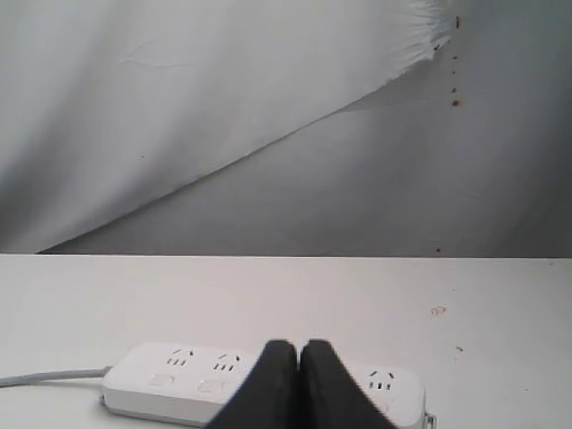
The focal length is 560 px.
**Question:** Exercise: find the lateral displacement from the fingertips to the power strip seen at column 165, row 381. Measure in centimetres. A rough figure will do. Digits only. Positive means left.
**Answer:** 9

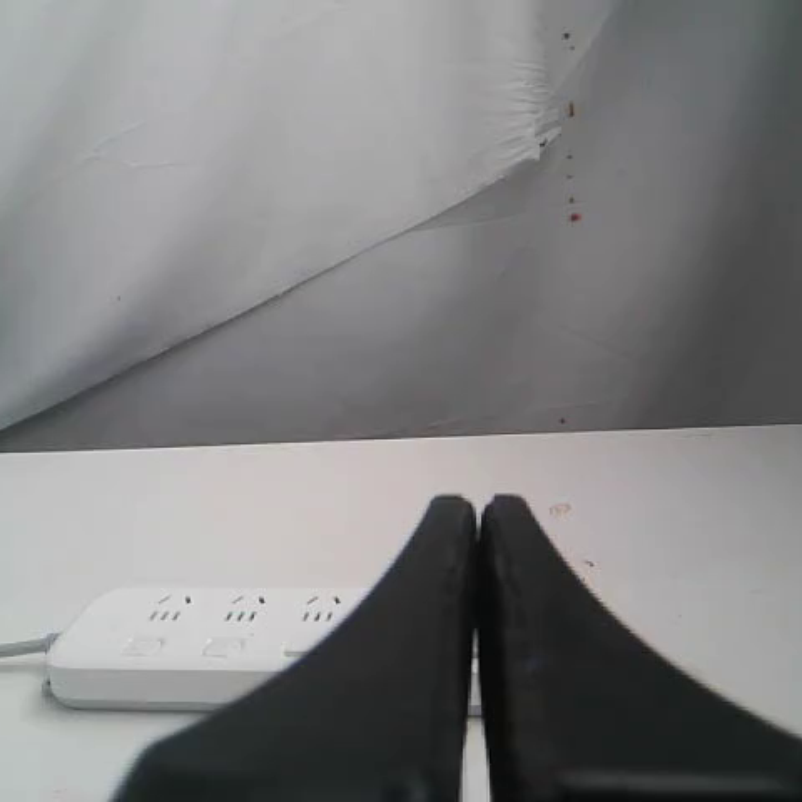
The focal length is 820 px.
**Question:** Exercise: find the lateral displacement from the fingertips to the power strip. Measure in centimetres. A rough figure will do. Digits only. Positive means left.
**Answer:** 16

